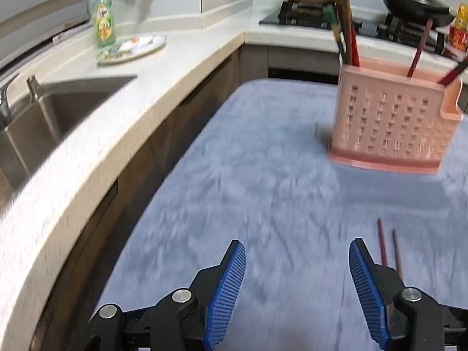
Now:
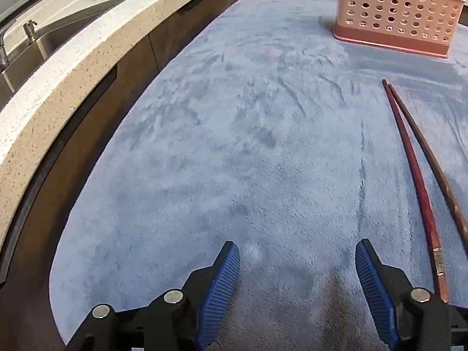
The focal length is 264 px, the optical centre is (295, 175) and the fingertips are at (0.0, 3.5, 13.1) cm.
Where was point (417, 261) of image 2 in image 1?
out of view
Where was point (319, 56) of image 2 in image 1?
[311, 188]
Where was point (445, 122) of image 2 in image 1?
[423, 263]
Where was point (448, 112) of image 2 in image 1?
[428, 250]
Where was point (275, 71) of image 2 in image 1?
[268, 208]
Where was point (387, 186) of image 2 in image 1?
[358, 339]
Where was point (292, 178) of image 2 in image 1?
[279, 333]
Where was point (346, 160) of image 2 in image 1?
[326, 315]
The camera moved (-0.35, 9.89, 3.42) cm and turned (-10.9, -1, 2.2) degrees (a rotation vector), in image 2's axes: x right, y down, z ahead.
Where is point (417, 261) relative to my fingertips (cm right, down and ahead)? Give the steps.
Same point in image 1: out of view, so can't triangulate
Depth by eye ≈ 15.8 cm
Right of the camera ≈ 8.2 cm
Down from the camera ≈ 5.8 cm
From the fingertips = (right, down, depth) − fingertips = (8.2, 5.8, 15.8) − (0.0, 3.5, 13.1) = (8.2, 2.3, 2.7) cm
Would the fingertips close on that exact spot? no
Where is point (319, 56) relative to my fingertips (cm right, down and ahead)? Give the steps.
Same point in image 1: (311, 188)
Lens distortion: too large to triangulate
Depth by eye ≈ 30.4 cm
Right of the camera ≈ 3.0 cm
Down from the camera ≈ -14.9 cm
From the fingertips = (right, down, depth) − fingertips = (3.0, -14.9, 30.4) − (0.0, 3.5, 13.1) = (3.0, -18.4, 17.3) cm
Would the fingertips close on that exact spot? no
